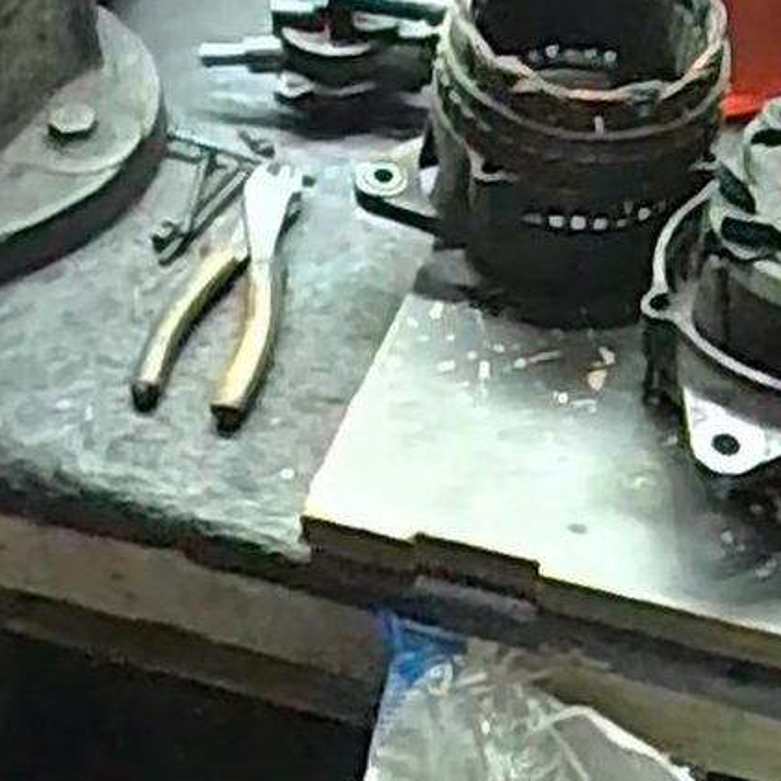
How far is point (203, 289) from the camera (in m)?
0.69
